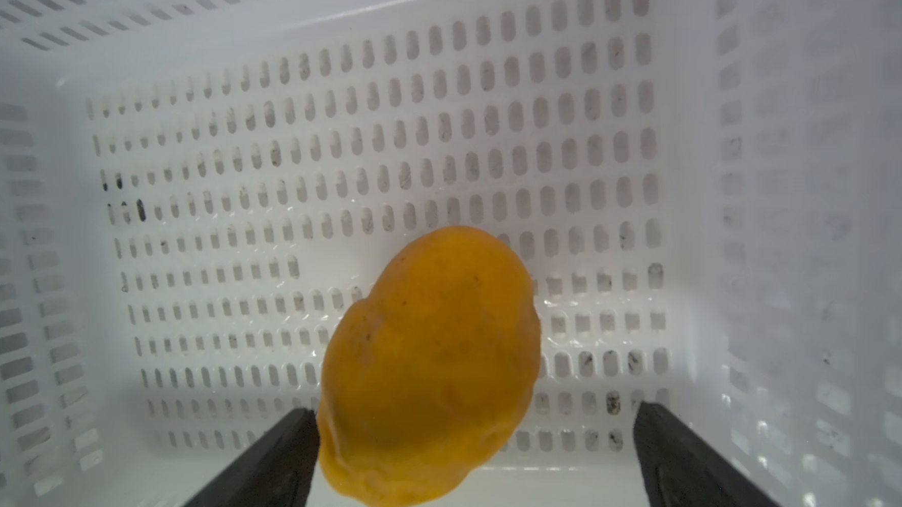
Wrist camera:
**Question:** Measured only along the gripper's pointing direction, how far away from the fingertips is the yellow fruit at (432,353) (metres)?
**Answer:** 0.01 metres.

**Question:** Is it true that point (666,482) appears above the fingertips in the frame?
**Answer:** No.

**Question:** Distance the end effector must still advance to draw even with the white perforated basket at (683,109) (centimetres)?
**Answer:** 7 centimetres.

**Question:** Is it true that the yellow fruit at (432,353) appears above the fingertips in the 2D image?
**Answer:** Yes.

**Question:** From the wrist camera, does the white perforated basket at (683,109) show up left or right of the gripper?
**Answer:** Right.

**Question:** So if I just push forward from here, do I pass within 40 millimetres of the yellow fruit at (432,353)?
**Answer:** Yes.

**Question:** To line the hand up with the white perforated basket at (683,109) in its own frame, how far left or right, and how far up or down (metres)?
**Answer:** Right 0.08 metres, up 0.07 metres.

